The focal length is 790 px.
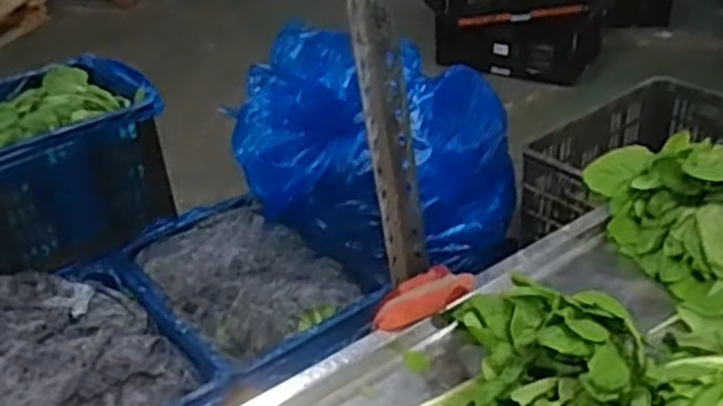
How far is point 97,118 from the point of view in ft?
4.937

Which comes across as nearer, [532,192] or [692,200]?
[692,200]

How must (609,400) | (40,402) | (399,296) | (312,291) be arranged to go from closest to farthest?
(609,400) → (399,296) → (40,402) → (312,291)

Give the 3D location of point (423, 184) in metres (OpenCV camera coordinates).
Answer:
(0.112, -0.034, 1.432)

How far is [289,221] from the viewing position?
162.1cm

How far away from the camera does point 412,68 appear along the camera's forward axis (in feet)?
5.007

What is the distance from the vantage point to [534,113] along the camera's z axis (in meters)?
2.820

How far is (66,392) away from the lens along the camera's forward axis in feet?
4.028

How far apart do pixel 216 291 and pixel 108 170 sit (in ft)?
1.079

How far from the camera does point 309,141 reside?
1.510m

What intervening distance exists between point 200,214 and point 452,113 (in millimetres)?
593

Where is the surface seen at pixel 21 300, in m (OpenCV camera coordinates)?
(-0.628, 0.180, 1.449)

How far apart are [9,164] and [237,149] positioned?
0.405 m

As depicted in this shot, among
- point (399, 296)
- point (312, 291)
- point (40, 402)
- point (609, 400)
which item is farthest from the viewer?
point (312, 291)

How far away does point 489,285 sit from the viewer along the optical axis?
2.463 ft

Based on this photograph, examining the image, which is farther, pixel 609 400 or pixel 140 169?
pixel 140 169

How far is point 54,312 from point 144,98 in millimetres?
441

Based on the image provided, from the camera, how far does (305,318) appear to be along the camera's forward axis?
1407 millimetres

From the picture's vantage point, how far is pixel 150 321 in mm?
1409

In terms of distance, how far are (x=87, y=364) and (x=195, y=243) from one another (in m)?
0.385

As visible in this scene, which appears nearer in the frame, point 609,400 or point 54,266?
point 609,400

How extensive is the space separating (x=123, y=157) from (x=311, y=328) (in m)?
0.532

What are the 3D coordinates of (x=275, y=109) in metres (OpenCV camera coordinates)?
(-0.165, -0.179, 1.507)
